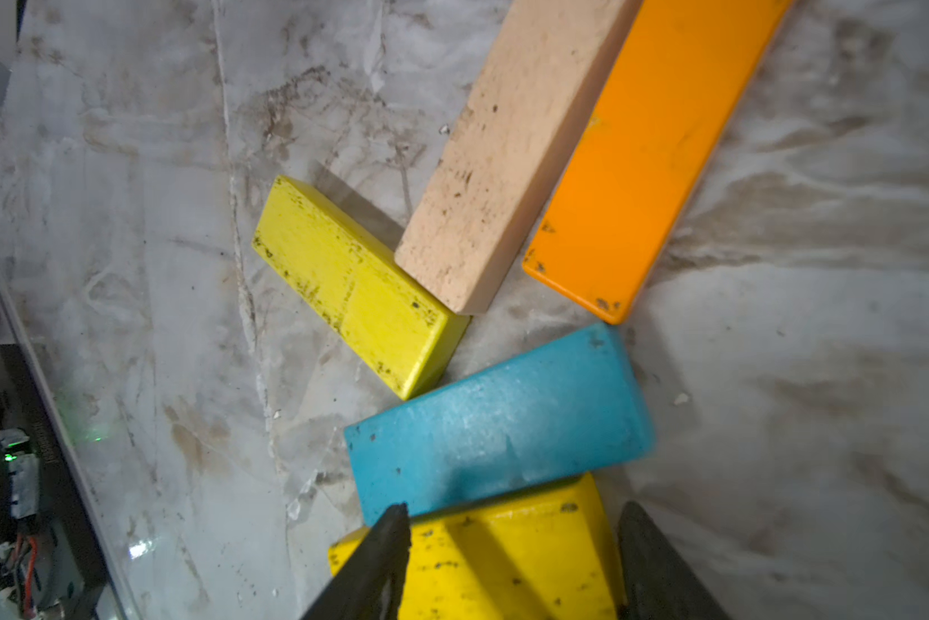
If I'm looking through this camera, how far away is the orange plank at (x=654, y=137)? 0.084 meters.
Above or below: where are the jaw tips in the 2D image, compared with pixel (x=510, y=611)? Above.
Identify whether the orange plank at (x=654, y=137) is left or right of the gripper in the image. Right.
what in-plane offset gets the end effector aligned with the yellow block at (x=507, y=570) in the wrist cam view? Left by 0.002 meters / down by 0.006 meters.
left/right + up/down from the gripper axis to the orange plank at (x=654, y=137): Right by 0.030 meters / up by 0.082 meters.
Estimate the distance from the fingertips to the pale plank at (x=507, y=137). 0.092 meters.
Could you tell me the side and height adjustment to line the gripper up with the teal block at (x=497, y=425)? Left by 0.005 meters / up by 0.020 meters.
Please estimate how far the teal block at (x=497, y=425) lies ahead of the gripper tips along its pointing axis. 0.012 meters.
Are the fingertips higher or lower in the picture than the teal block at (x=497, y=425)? Lower.
